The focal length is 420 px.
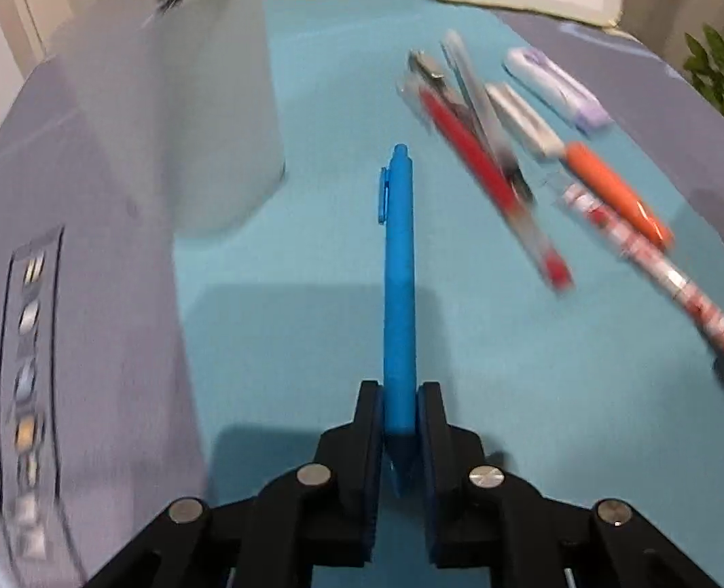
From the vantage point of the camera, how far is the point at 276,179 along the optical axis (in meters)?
0.173

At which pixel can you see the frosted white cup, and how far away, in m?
[186,113], 0.113 m

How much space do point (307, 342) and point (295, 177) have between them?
0.259 ft

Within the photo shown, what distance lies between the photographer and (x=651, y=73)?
0.245 meters

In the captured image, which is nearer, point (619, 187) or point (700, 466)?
point (700, 466)

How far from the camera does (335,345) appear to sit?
138 mm

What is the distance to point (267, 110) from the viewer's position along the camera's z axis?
14.7 centimetres

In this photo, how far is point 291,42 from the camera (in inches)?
9.58

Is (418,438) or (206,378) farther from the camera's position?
(206,378)

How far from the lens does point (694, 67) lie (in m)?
0.381

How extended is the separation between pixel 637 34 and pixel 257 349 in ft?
3.329

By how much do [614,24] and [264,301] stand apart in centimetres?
39.2

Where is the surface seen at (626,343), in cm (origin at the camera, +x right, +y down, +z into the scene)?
(9.9, 1.9, 13.4)

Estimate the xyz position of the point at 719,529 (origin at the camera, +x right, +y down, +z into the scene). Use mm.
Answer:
(130, 90, 92)

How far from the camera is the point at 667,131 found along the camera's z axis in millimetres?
204

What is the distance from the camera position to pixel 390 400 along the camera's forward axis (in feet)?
0.382

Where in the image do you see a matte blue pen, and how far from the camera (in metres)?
(397,282), 0.140 metres

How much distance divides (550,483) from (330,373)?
7.9cm

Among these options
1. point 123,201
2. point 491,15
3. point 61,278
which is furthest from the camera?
point 491,15
